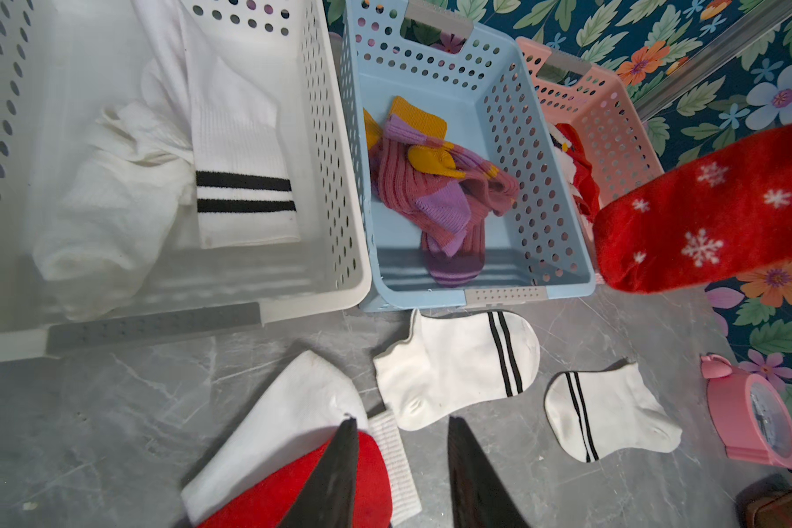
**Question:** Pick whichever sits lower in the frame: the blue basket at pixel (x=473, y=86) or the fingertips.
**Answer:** In the frame, the fingertips appear lower than the blue basket at pixel (x=473, y=86).

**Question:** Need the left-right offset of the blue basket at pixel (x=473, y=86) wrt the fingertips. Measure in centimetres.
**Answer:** From here, 8.7 cm right.

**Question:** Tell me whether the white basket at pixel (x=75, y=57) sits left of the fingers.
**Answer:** yep

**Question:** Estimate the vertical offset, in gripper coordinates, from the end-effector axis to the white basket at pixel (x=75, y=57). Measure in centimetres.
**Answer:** The gripper should go 12.0 cm up.

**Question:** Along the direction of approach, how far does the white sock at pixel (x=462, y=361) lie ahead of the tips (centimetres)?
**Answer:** Still 15.0 cm.

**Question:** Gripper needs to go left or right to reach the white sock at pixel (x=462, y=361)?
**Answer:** Right, as far as I can tell.

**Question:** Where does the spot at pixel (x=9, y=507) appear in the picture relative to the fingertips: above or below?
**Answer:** In the picture, the spot at pixel (x=9, y=507) is below the fingertips.

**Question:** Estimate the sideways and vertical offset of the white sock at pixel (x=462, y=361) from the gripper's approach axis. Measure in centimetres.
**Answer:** Go 5.1 cm right and 11.6 cm down.

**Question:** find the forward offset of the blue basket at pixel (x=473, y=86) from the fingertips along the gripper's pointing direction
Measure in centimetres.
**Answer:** Roughly 38.6 cm ahead of the tips.

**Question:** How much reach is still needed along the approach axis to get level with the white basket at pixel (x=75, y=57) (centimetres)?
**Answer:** 21.3 cm in the pointing direction.

